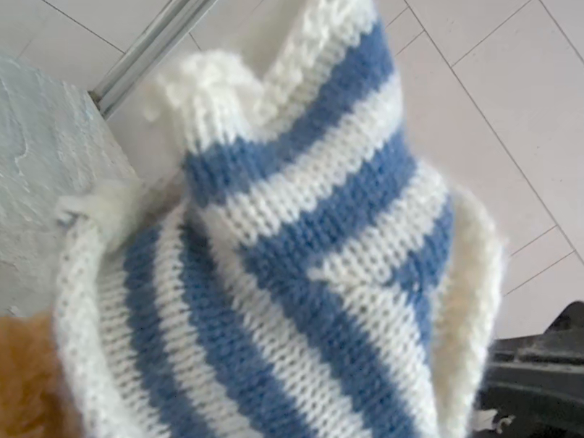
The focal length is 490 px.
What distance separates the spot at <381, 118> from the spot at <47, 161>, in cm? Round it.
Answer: about 57 centimeters
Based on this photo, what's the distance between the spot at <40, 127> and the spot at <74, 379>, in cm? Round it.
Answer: about 61 centimeters
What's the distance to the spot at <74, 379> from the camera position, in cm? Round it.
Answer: about 7 centimeters
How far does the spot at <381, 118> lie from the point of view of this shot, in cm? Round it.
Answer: about 8 centimeters
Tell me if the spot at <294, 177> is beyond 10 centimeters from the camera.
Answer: nope
